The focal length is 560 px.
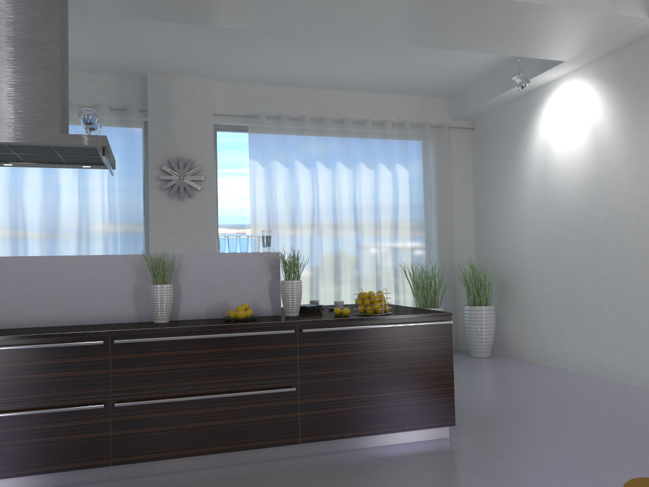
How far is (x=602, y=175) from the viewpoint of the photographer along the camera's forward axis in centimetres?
562

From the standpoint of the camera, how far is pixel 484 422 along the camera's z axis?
4.20m

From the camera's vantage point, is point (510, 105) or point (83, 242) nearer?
point (83, 242)

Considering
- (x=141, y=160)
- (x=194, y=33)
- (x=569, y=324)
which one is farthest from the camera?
(x=141, y=160)

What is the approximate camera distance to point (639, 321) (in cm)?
520

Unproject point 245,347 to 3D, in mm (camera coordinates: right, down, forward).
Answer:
(-481, 631, 3423)

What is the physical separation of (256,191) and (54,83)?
136 inches

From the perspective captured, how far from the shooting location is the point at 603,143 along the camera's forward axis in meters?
5.60

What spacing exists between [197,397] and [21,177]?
4268 mm

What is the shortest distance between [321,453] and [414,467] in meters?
0.62

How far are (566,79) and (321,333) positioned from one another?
4.34 meters

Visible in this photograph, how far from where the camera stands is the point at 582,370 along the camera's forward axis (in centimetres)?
590

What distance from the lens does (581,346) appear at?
5919 mm

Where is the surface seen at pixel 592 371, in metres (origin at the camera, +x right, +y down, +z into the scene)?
(2.75, 1.32, 5.77)

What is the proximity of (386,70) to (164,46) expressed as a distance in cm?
254

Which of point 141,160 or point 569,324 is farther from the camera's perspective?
point 141,160

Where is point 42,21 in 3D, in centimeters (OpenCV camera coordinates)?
(-185, -145, 368)

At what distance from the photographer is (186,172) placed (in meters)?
6.59

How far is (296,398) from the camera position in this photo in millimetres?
3498

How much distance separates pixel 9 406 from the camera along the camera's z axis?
3043 mm

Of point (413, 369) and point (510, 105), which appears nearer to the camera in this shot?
point (413, 369)

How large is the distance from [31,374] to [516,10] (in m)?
4.31

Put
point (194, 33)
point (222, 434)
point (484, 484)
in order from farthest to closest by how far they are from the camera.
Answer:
point (194, 33) → point (222, 434) → point (484, 484)
